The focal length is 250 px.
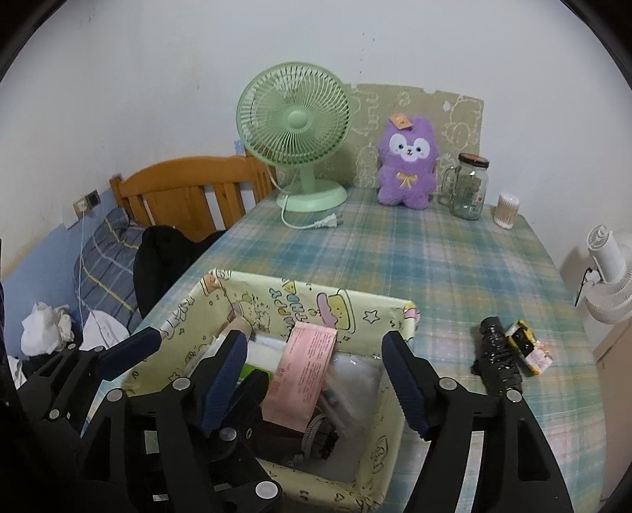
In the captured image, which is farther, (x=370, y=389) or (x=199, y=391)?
(x=370, y=389)

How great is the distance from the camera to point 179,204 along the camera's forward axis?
2.800ft

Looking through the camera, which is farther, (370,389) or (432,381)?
(370,389)

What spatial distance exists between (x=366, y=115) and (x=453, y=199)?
0.290m

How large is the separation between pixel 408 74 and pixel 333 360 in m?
0.606

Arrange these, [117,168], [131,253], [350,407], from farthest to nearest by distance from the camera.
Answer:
[117,168]
[131,253]
[350,407]

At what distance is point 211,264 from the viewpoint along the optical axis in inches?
16.22

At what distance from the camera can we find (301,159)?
45.4cm

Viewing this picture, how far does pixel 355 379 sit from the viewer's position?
21.7cm

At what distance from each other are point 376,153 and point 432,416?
620mm

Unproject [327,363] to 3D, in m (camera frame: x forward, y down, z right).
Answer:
(0.183, 0.085, 0.010)

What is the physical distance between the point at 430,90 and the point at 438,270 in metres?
0.432

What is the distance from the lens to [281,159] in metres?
0.449

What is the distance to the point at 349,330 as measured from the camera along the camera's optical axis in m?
0.209

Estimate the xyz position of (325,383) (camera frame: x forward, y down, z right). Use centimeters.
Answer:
(18.0, 10.3, 0.8)

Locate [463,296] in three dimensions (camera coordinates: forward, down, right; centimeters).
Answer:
(30.2, 5.5, 21.2)

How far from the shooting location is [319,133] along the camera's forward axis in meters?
0.416

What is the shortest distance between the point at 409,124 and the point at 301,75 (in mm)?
270

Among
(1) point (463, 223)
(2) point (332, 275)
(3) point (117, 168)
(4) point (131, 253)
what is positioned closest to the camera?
(2) point (332, 275)

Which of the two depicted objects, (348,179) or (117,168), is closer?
(348,179)

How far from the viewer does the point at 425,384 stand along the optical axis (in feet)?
0.229

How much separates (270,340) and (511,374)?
269mm

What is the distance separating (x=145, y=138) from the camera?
0.730 m
